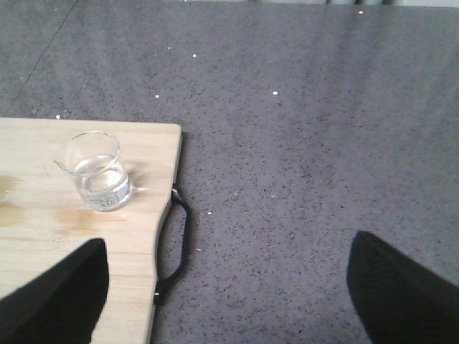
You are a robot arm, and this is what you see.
planar TCP move to the black handle (centimetres; count right and down as positive):
(-5.4, +12.4)
the black handle forward separation from the jaw tips along the tool axis (centimetres):
13.9
